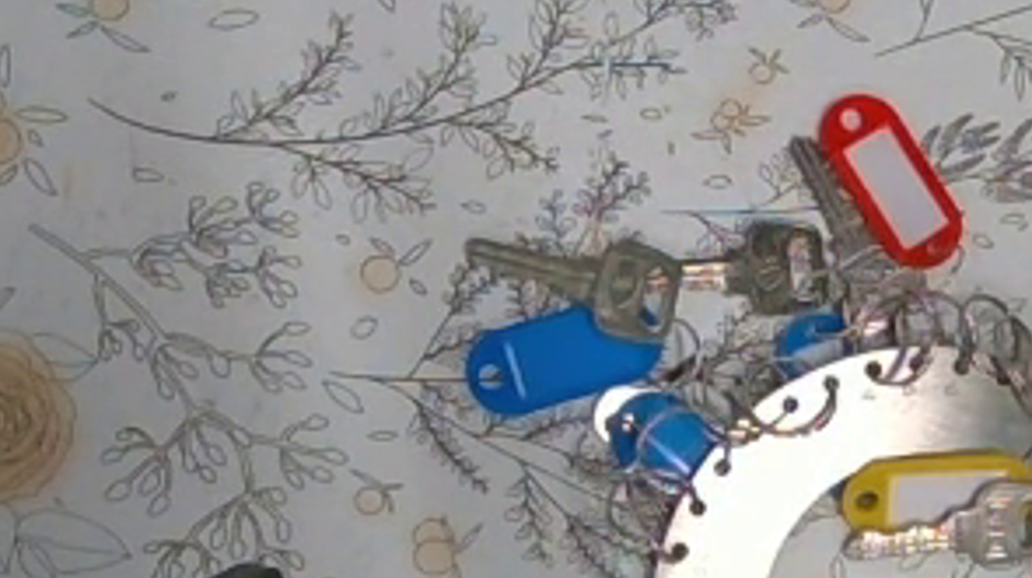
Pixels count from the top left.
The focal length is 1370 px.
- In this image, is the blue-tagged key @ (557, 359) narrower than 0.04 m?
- Yes
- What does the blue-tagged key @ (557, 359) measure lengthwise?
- Probably 0.038 m.
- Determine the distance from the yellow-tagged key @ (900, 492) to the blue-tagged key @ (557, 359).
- Around 0.091 m.
